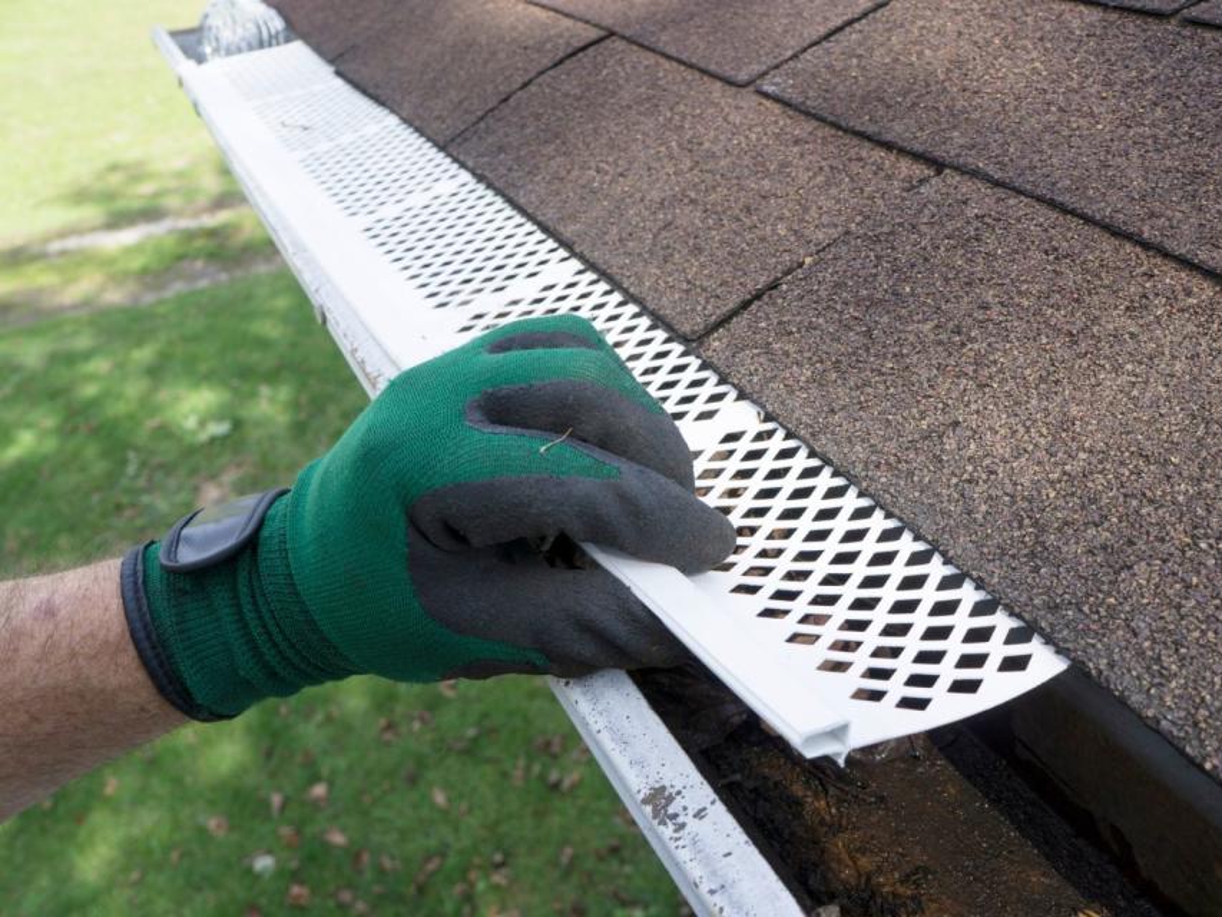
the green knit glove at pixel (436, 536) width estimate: 98 millimetres
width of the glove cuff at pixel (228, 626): 80 millimetres
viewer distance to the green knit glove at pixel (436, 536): 438 millimetres
